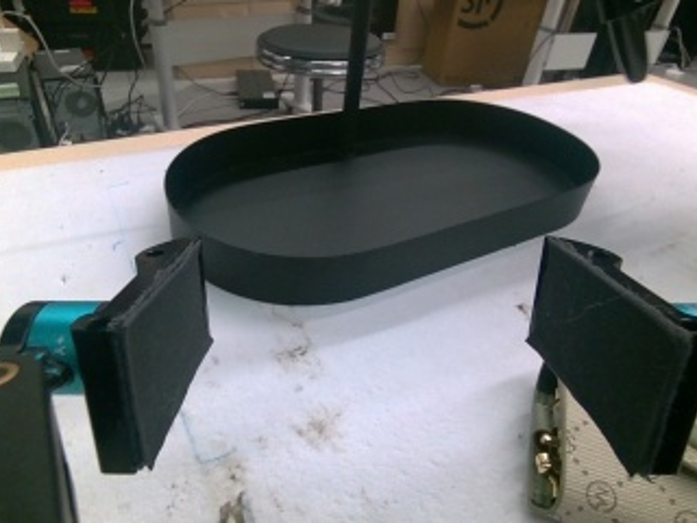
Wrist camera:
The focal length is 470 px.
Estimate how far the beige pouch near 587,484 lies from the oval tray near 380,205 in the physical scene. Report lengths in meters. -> 0.194 m or so.
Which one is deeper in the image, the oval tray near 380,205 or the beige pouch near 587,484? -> That would be the oval tray.
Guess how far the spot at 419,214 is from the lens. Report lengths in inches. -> Depth: 12.0 in.
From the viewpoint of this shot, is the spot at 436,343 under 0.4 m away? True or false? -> true
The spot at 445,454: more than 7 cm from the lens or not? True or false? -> true
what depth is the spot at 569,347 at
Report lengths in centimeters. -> It's roughly 9.7 cm from the lens.
